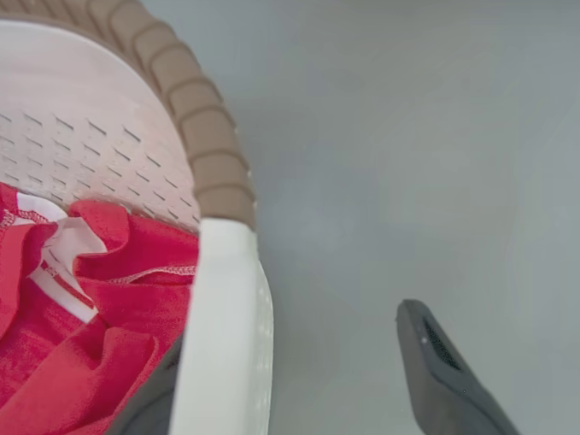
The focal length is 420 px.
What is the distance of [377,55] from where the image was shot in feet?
0.631

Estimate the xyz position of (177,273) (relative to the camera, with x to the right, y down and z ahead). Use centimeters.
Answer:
(-4.4, 2.2, 16.4)

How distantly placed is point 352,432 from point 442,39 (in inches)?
6.55

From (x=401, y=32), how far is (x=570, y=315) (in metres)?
0.134

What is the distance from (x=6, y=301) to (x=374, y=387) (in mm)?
153

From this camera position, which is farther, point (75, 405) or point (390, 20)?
point (390, 20)

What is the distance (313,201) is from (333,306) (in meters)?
0.047

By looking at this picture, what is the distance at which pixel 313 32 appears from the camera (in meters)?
0.204

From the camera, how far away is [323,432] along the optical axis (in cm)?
15.8

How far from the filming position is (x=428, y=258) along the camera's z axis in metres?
0.167

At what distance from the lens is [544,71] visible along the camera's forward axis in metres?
0.169

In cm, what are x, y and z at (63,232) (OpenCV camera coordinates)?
(-9.4, 0.6, 17.8)

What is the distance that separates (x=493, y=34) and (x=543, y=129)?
0.149ft

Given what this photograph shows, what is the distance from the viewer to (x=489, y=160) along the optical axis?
0.168 m

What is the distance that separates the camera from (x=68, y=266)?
6.85 inches

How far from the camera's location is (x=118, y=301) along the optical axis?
0.160m

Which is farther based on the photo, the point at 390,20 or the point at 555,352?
the point at 390,20

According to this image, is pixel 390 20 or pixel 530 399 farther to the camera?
pixel 390 20

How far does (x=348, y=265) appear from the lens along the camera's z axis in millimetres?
176

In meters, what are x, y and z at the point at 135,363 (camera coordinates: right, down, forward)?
(-0.057, 0.053, 0.149)
